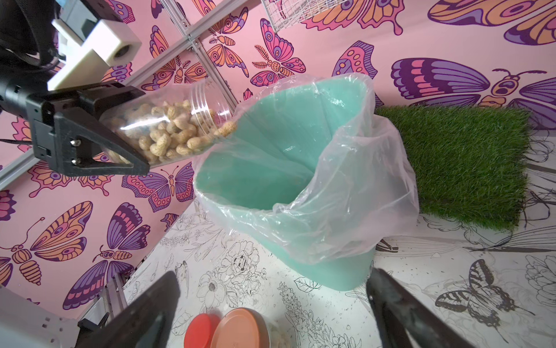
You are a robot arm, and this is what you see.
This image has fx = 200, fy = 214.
| estimated depth of the teal bin at (296, 181) | 16 inches |
| the red lid at (199, 332) depth value | 15 inches |
| range the jar at (170, 123) to the red lid at (199, 332) | 15 inches |
| the jar at (170, 123) major axis length | 4 inches |
